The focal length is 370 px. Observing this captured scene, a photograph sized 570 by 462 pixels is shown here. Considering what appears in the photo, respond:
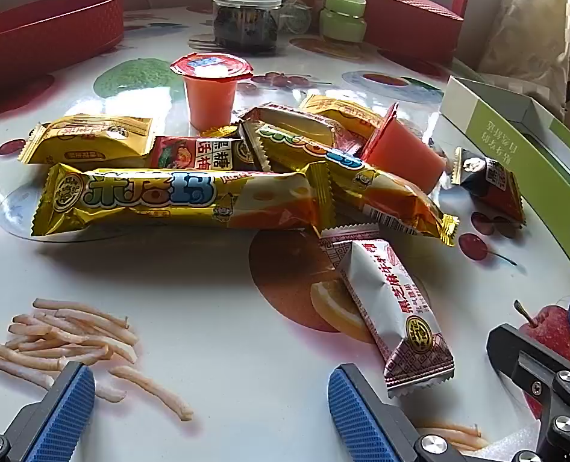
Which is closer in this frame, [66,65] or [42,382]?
[42,382]

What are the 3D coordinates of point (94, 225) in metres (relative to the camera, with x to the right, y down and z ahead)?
(-0.086, -0.004, 0.153)

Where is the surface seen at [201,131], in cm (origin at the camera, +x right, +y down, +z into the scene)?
(-5.0, -6.3, 22.3)

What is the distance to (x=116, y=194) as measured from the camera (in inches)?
5.52

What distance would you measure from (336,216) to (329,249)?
32mm

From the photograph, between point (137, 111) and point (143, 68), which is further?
point (143, 68)

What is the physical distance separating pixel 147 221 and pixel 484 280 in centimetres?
16.7

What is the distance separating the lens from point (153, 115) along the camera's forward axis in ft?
0.751

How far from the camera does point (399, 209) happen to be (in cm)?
16.4

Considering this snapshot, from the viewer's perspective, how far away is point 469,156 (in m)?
0.219

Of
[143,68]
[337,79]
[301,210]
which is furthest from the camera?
[337,79]

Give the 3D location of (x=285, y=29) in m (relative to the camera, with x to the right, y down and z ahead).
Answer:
(0.012, -0.250, 0.413)

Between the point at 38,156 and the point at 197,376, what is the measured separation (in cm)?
15.3

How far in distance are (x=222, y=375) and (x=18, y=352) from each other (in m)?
0.078

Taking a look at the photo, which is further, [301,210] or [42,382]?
[301,210]

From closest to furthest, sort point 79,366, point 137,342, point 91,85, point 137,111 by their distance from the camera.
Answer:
point 79,366 < point 137,342 < point 137,111 < point 91,85

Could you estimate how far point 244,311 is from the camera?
137 mm

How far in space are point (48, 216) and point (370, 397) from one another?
0.147m

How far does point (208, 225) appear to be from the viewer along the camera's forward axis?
157mm

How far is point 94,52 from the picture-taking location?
0.308m

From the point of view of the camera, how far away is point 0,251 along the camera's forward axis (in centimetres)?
13.4

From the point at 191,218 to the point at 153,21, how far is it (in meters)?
0.413

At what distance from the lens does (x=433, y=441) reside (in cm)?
7.5
